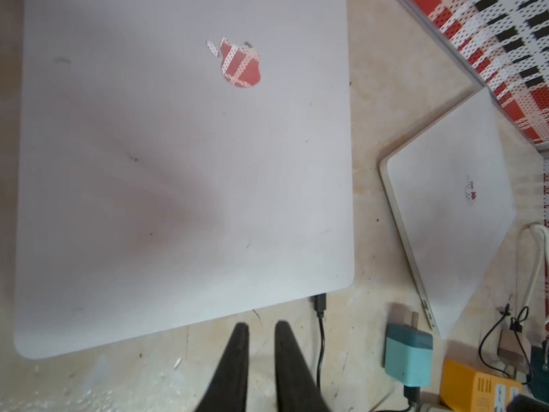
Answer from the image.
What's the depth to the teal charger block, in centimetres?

21.4

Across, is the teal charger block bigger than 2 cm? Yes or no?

yes

